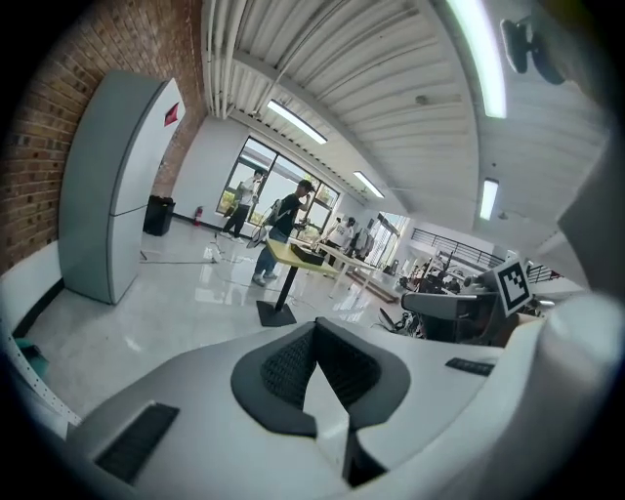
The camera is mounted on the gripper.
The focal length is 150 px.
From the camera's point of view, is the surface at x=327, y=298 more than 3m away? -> Nope.
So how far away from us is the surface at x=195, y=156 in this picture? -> Looks like 2.44m.
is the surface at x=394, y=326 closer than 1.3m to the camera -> Nope.
